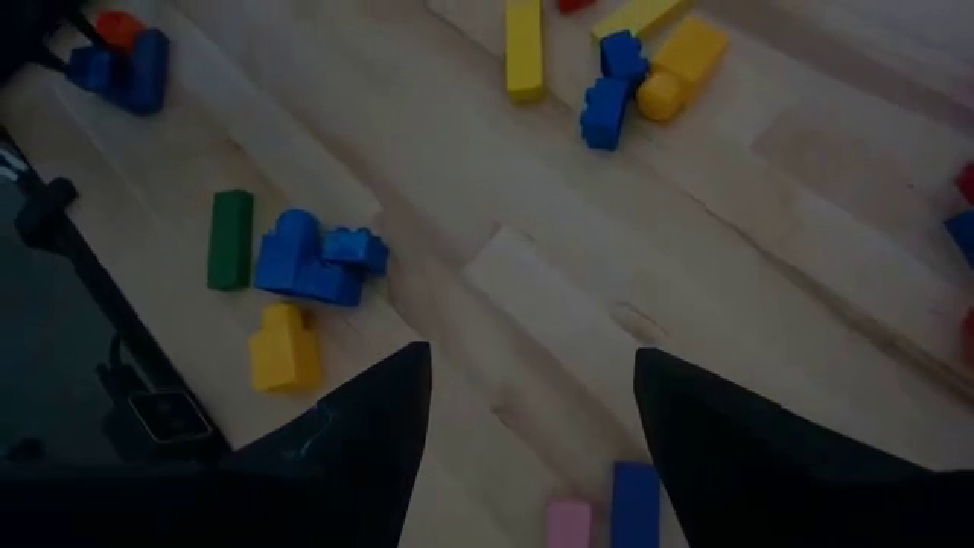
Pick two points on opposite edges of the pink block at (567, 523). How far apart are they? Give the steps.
Physical size ≈ 2.5 cm
Endpoints: (547, 523), (592, 523)
Size in pixels = 592 − 547 = 45 px
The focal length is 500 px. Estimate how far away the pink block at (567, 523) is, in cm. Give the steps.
Distance from the camera = focal length × physical size ÷ size in pixels = 500 × 2.5 ÷ 45 = 27.8 cm
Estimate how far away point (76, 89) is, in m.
0.459
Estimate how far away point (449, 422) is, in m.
0.313
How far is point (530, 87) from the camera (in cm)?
33.6
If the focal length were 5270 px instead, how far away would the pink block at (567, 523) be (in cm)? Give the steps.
Distance from the camera = focal length × physical size ÷ size in pixels = 5270 × 2.5 ÷ 45 = 292.8 cm
